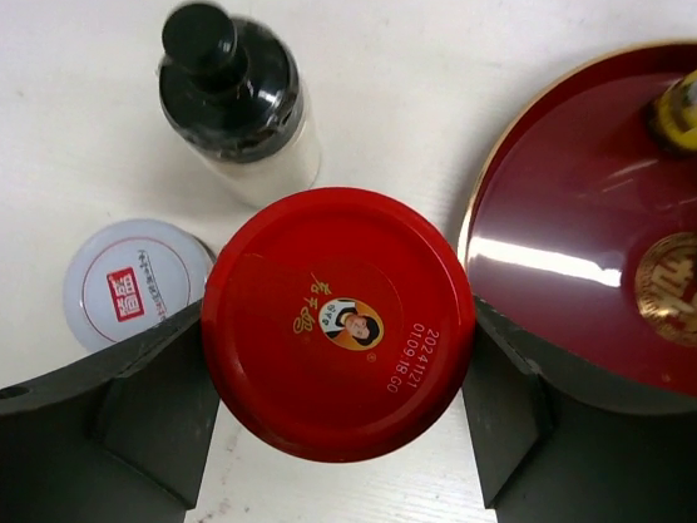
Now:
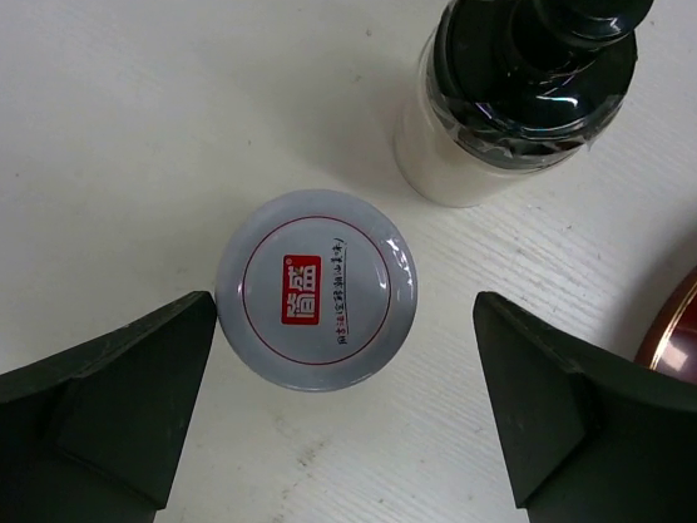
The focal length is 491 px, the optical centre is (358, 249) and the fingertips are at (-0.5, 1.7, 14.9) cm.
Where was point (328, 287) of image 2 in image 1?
[143, 286]
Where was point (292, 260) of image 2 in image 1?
[113, 276]
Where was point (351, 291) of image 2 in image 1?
[161, 283]
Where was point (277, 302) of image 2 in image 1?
[111, 308]
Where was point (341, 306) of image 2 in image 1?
[157, 295]
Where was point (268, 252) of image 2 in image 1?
[95, 276]
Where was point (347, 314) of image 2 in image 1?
[163, 299]
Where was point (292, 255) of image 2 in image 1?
[112, 272]
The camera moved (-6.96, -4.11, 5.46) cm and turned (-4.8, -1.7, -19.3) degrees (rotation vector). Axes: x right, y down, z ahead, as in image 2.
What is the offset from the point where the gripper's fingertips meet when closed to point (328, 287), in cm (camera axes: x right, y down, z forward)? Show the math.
Match in image 1: (143, 286)
Lens distortion: small
Corrected for the turn = (143, 286) rotated by (4.8, 1.7, 19.3) degrees = (166, 175)
Shift in x = 166 - 328 = -162 px
Pixels from centre = 166 - 358 = -192 px
Depth = (focal length * move right - pixels from centre * move ahead) / shift = (491 * (-6.96) - (-192) * 5.46) / (-162) = (-3417.36 - (-1048.32)) / (-162) = -2369.04 / (-162) = 14.6 cm
Right of the camera = (x - centre x) * depth / focal length = (328 - 358) * 14.6 / 491 = -0.9 cm
Down from the camera = (y - centre y) * depth / focal length = (287 - 249) * 14.6 / 491 = 1.1 cm
Offset = (right, down, depth) - fingertips = (-0.9, 1.1, 14.6) - (-0.5, 1.7, 14.9) = (-0.4, -0.6, -0.3) cm
Between the fingers? yes
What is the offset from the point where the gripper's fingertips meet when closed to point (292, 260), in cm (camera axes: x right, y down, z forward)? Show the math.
Match in image 1: (113, 276)
Lens distortion: small
Corrected for the turn = (113, 276) rotated by (4.8, 1.7, 19.3) degrees = (141, 156)
Shift in x = 141 - 292 = -151 px
Pixels from centre = 141 - 358 = -217 px
Depth = (focal length * move right - pixels from centre * move ahead) / shift = (491 * (-6.96) - (-217) * 5.46) / (-151) = (-3417.36 - (-1184.82)) / (-151) = -2232.54 / (-151) = 14.8 cm
Right of the camera = (x - centre x) * depth / focal length = (292 - 358) * 14.8 / 491 = -2.0 cm
Down from the camera = (y - centre y) * depth / focal length = (260 - 249) * 14.8 / 491 = 0.3 cm
Offset = (right, down, depth) - fingertips = (-2.0, 0.3, 14.8) - (-0.5, 1.7, 14.9) = (-1.5, -1.4, -0.1) cm
Between the fingers? maybe
